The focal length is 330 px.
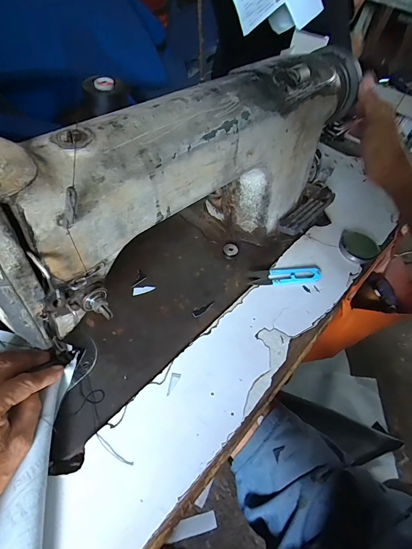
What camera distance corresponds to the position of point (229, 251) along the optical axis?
46.9cm

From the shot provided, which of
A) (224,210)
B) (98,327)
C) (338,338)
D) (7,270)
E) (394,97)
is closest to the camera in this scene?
(7,270)

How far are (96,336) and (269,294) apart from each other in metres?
0.22

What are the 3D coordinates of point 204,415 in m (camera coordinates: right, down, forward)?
(-0.002, 0.143, 0.334)

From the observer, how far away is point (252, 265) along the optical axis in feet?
1.52

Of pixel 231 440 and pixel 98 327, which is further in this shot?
pixel 98 327

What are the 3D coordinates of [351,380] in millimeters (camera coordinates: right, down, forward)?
(518, 377, 1173)

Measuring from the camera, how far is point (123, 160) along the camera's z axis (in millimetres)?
217

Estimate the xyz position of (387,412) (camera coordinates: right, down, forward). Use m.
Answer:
(0.613, 0.466, 1.110)

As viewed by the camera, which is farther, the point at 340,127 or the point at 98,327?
the point at 340,127

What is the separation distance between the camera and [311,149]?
16.77 inches

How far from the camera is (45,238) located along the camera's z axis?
0.20 m

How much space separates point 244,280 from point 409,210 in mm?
250

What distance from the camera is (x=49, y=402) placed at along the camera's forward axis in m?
0.32

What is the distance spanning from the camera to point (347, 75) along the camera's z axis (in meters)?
0.42

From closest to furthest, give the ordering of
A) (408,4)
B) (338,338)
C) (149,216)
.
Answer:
(149,216), (338,338), (408,4)

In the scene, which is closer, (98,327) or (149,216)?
(149,216)

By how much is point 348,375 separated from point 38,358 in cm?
111.8

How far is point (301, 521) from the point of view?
46.0 centimetres

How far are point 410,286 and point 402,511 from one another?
1.074 feet

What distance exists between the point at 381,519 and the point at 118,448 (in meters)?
0.39

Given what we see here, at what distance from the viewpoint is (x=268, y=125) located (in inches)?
12.34

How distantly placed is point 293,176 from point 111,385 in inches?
13.12
